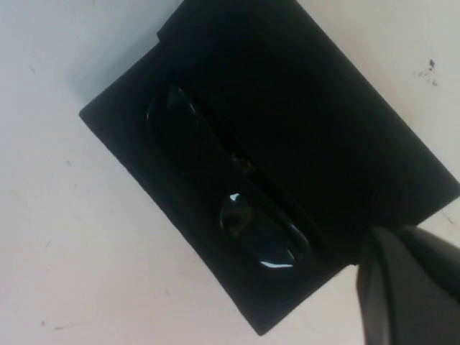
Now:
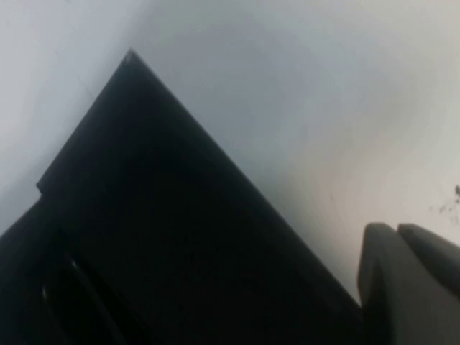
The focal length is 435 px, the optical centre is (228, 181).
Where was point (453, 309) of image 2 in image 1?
on the gripper
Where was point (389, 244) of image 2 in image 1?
on the gripper
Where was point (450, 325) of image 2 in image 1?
on the gripper
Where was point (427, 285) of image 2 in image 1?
on the gripper
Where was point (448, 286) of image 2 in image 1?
on the gripper
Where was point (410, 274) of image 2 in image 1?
on the gripper
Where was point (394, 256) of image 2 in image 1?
on the gripper
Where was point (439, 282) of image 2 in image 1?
on the gripper
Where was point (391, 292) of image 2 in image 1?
on the gripper
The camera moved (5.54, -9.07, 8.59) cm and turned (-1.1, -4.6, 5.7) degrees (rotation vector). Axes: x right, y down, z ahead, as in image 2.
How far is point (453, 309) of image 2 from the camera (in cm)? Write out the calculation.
In image 1: it moves with the camera, so can't triangulate
Depth: about 7.6 cm
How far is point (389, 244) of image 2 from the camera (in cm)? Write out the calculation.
In image 1: it moves with the camera, so can't triangulate
Depth: about 10.3 cm
